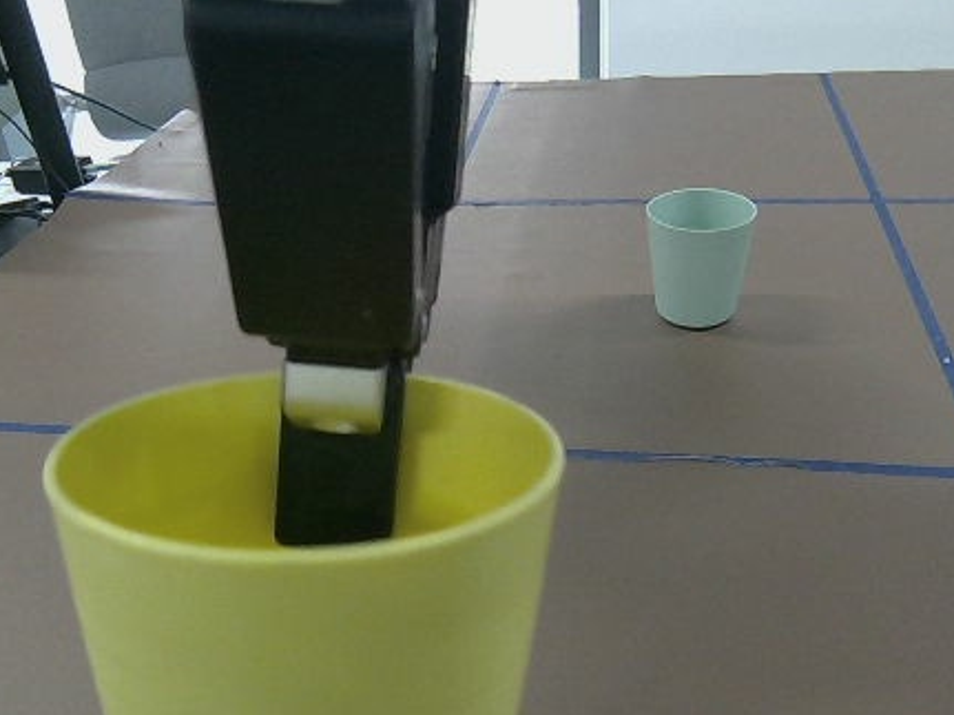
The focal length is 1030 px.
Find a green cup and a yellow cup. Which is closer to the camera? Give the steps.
Green cup: pixel (700, 226), depth ≈ 77.3 cm
Yellow cup: pixel (313, 702), depth ≈ 13.6 cm
Compare the depths: 13.6 < 77.3
Closer: yellow cup
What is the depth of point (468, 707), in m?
0.145
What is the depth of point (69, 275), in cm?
92.3
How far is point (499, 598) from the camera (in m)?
0.141
